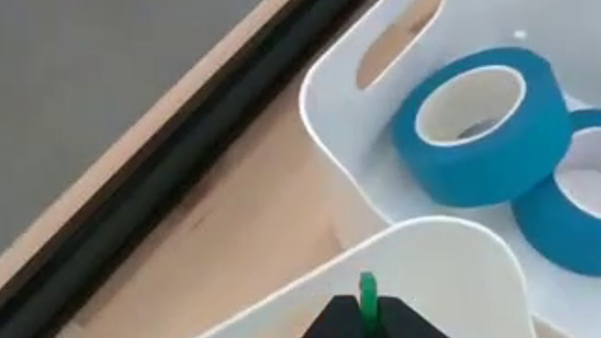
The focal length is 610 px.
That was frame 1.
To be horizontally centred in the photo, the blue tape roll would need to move left.
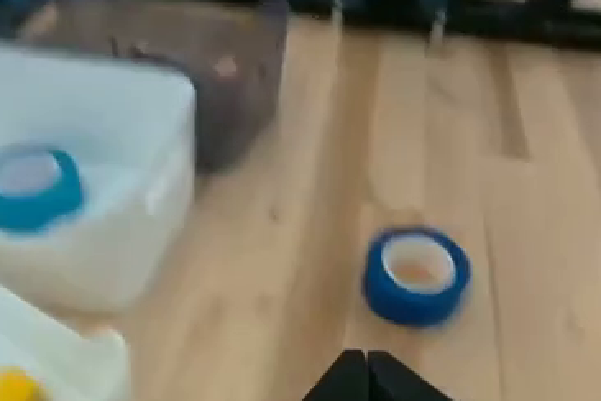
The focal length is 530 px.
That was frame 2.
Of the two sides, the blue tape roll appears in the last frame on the right.
